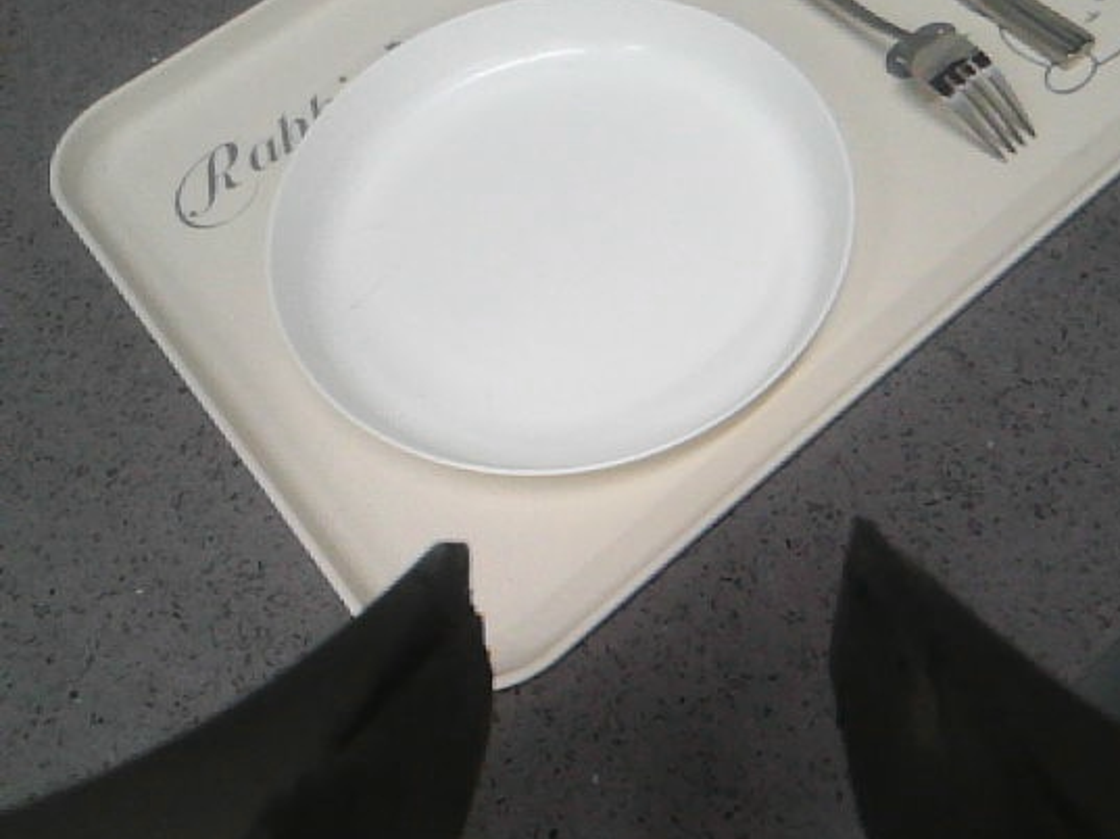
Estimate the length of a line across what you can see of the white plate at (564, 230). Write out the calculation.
Real size ≈ 18.3 cm
Edges: (272, 233), (849, 233)
Size in the image = 849 − 272 = 577 px
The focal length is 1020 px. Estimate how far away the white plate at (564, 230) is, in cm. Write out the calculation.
Distance = focal length × real size ÷ size in the image = 1020 × 18.3 ÷ 577 = 32.4 cm
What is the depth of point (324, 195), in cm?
34.3
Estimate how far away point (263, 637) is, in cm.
28.6
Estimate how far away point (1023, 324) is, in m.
0.311
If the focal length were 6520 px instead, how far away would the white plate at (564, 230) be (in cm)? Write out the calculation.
Distance = focal length × real size ÷ size in the image = 6520 × 18.3 ÷ 577 = 206.8 cm
